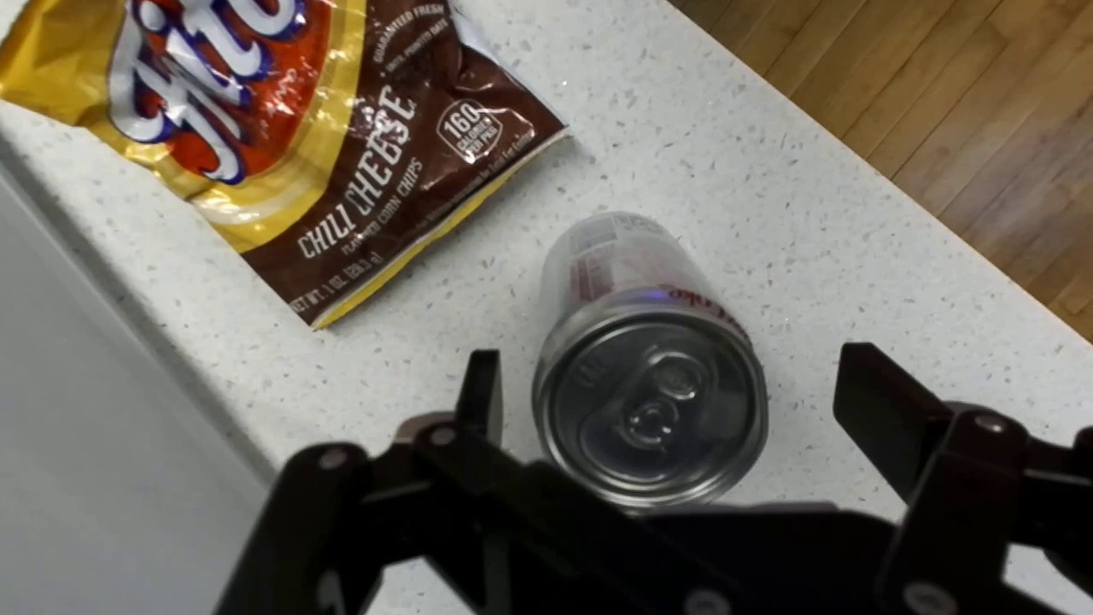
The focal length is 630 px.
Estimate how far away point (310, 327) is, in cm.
23.8
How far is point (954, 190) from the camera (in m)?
0.959
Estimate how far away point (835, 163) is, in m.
0.219
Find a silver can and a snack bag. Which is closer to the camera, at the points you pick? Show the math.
Silver can: pixel (651, 389), depth ~ 13.6 cm
Snack bag: pixel (336, 126), depth ~ 19.5 cm
Compare the depths: 13.6 < 19.5
Closer: silver can
